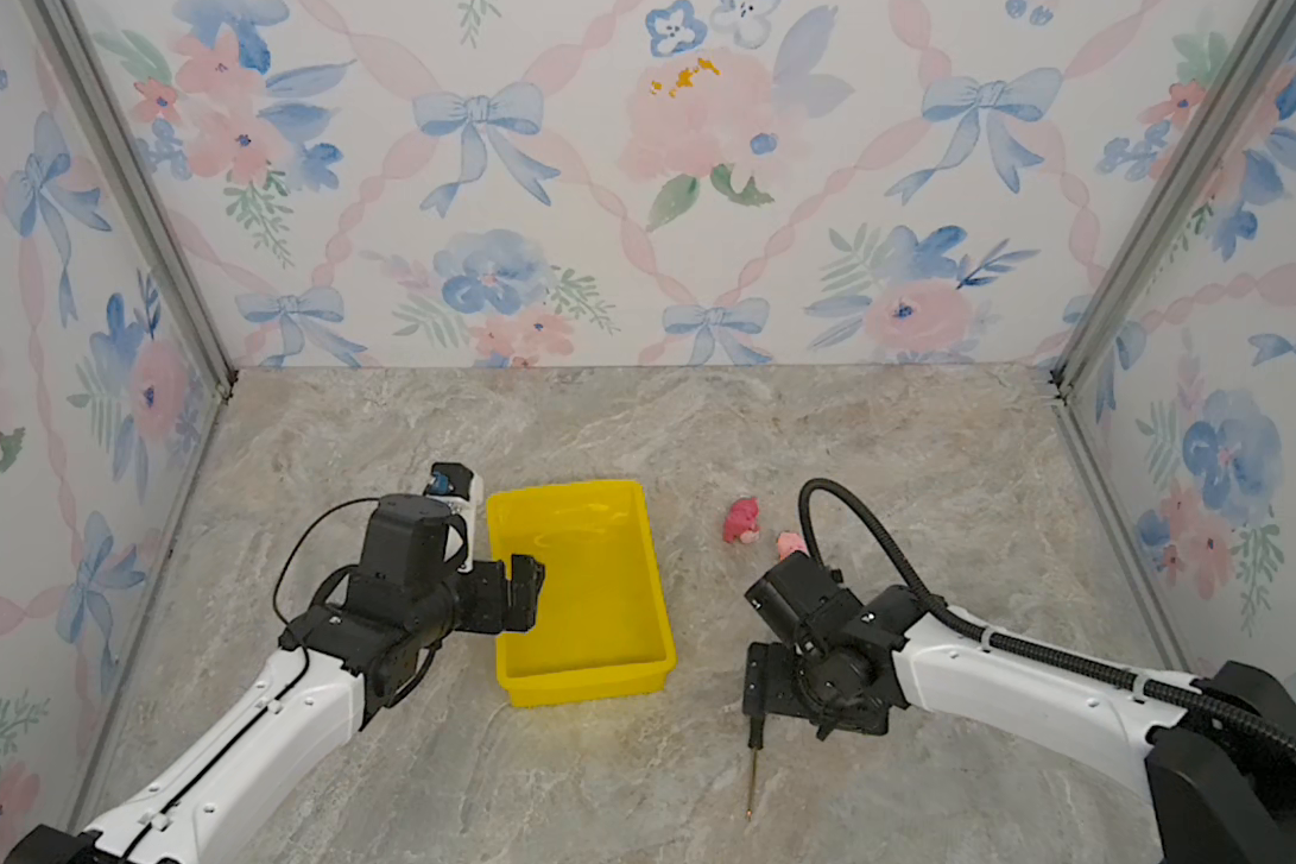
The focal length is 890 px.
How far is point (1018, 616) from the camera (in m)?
0.99
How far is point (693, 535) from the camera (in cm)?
106.2
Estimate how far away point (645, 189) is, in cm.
104.6
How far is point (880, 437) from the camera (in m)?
1.16
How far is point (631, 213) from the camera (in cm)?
106.8
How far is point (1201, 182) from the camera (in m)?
0.99
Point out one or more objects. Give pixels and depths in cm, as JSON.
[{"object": "dark pink small toy", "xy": [743, 523], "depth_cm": 103.0}]
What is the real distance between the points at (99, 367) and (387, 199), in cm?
37.4
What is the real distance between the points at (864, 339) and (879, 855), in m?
0.68
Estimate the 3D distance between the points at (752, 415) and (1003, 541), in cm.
34.2
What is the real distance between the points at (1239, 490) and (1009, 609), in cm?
26.4
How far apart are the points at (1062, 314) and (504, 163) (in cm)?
76.2
